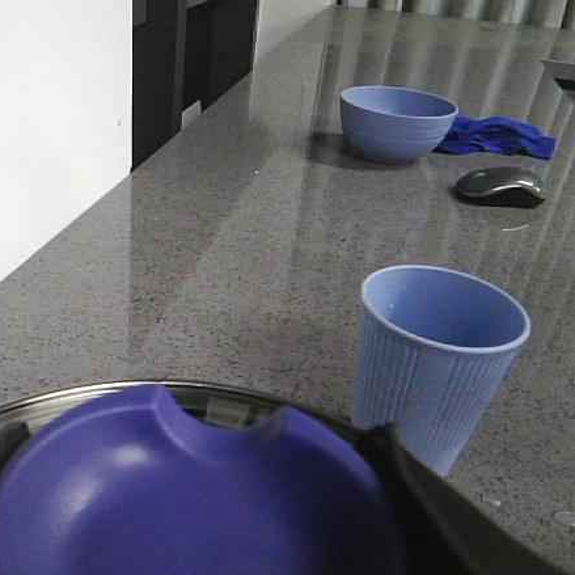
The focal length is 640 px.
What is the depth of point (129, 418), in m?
0.10
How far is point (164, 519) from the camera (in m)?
0.09
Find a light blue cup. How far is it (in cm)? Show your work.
Pixel: (453, 359)
Edges: (361, 318), (493, 395)
Apparent span = sqrt((493 - 361)^2 + (395 - 318)^2) = 153 px
Actual span: about 7.5 cm
Distance = focal length * actual span / apparent span = 640 * 7.5 / 153 = 31.4 cm
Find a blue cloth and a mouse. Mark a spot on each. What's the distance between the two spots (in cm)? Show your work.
Blue cloth: pixel (498, 134), depth: about 89.4 cm
Mouse: pixel (500, 186), depth: about 71.0 cm
Gap across the image: about 13.0 cm
Depth gap = 89.4 - 71.0 = 18.4 cm
Total distance = sqrt(gap across the image^2 + depth gap^2) = sqrt(13.0^2 + 18.4^2) = 22.5 cm
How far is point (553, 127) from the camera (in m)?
1.03
